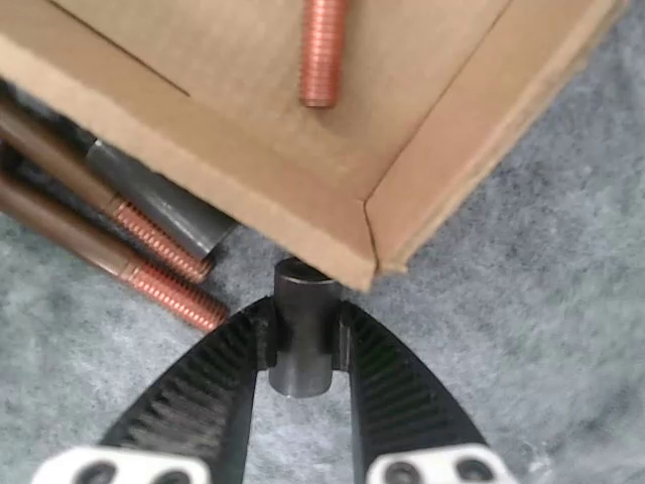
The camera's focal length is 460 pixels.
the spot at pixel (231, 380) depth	9.5 centimeters
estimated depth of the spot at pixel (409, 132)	11.6 centimeters
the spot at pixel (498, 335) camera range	13.9 centimeters
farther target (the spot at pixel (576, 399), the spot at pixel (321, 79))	The spot at pixel (576, 399)
